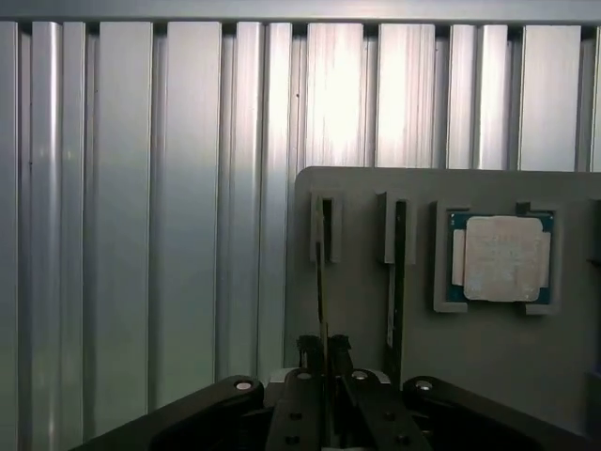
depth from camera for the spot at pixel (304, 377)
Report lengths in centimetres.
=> About 10.7 cm.
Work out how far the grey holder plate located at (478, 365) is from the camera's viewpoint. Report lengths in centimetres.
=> About 20.0 cm.
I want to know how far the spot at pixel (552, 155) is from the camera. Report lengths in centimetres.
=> About 20.2 cm.
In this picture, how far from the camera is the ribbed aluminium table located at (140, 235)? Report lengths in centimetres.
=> About 21.1 cm.
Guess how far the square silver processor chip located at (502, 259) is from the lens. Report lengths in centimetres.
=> About 18.5 cm.
